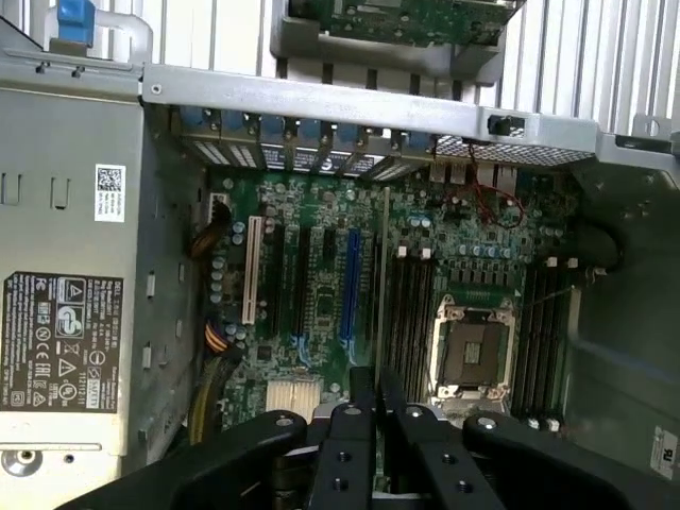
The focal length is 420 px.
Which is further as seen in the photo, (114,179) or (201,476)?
(114,179)

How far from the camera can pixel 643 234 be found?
31.2cm

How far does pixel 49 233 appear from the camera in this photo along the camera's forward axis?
18.5 cm

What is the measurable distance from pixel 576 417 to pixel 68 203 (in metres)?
0.416

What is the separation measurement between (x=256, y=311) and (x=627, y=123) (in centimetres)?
39.4

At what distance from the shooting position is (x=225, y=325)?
13.23 inches

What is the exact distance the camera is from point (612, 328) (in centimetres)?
34.0

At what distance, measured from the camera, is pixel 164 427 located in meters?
0.264

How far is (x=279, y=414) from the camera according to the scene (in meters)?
0.105

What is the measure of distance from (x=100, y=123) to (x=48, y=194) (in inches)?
1.55

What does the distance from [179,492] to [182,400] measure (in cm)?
25.5

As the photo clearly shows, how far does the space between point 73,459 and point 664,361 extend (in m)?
0.369

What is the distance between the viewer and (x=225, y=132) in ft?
0.745

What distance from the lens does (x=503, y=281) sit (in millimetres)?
370

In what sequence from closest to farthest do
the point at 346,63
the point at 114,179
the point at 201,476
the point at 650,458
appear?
the point at 201,476 → the point at 114,179 → the point at 650,458 → the point at 346,63

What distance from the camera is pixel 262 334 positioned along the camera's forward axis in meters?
0.345

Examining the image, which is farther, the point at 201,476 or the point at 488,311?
the point at 488,311

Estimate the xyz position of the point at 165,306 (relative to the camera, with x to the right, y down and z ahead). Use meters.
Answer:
(-0.103, 0.028, 0.247)

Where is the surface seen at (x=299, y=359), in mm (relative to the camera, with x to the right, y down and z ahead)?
(-33, 83, 349)

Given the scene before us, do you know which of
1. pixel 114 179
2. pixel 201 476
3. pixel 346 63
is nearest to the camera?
pixel 201 476

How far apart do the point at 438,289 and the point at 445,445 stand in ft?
0.926

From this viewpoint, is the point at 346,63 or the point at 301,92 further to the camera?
the point at 346,63

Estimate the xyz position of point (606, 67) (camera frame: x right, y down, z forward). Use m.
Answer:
(0.257, -0.185, 0.397)
